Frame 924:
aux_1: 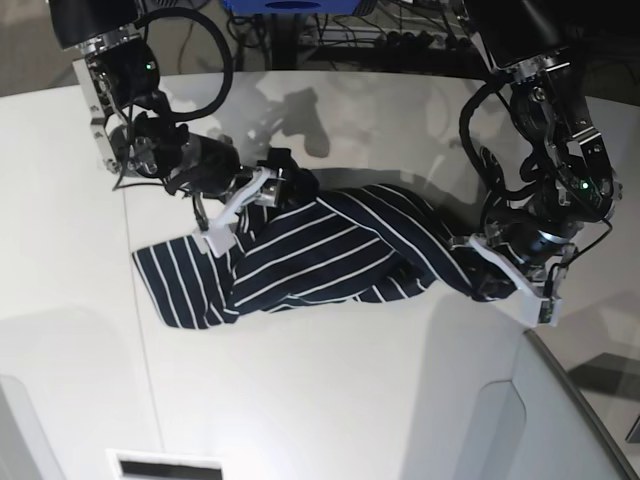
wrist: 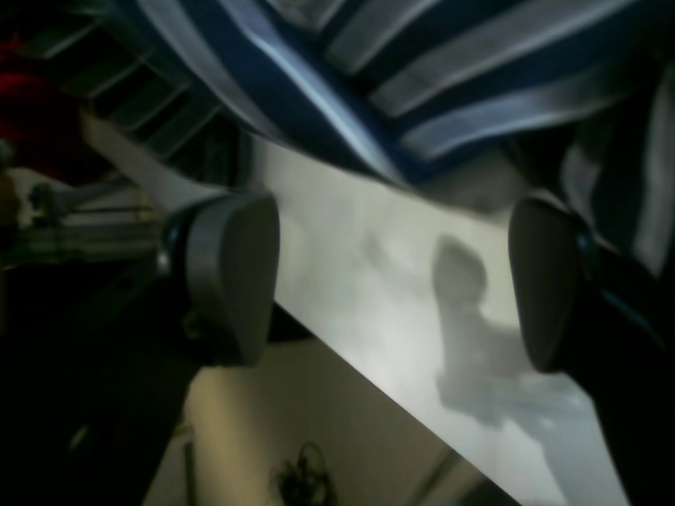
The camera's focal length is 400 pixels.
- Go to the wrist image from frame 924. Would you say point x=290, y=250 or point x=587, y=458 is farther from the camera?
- Point x=290, y=250.
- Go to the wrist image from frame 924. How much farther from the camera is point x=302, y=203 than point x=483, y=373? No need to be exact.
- About 12 centimetres.
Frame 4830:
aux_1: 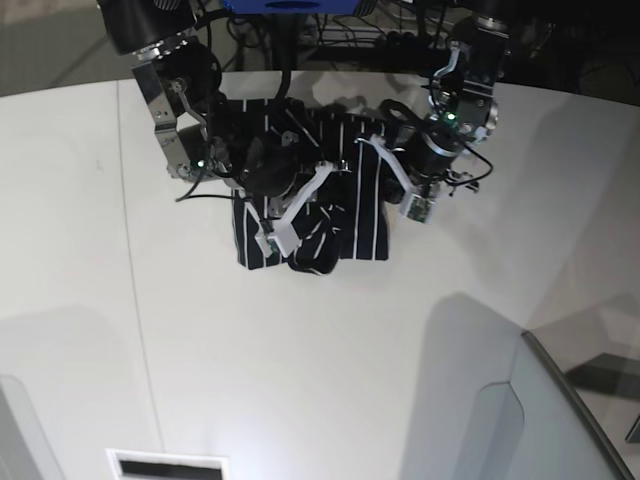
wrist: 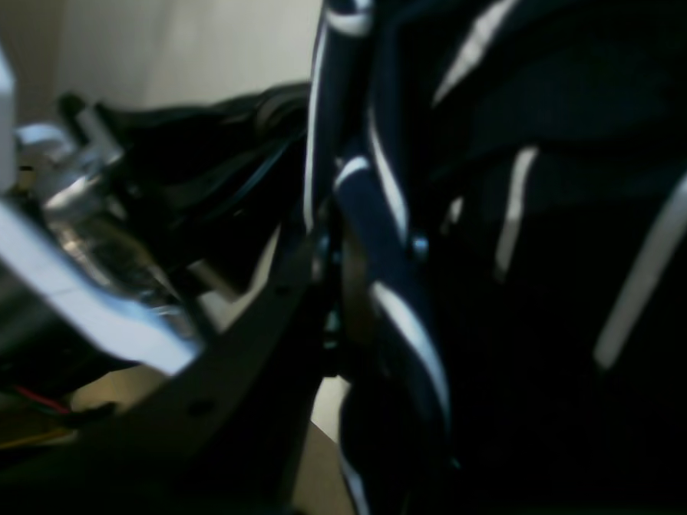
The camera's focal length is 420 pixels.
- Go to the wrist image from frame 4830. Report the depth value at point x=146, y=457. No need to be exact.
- About 5 centimetres.
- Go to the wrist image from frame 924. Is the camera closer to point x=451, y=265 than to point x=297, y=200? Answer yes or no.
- Yes.
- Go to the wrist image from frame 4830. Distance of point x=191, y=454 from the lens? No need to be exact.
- About 5 centimetres.
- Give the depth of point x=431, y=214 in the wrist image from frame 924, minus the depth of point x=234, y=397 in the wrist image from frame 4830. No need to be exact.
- 16 centimetres.
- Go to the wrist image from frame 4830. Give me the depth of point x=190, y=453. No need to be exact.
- About 5 centimetres.
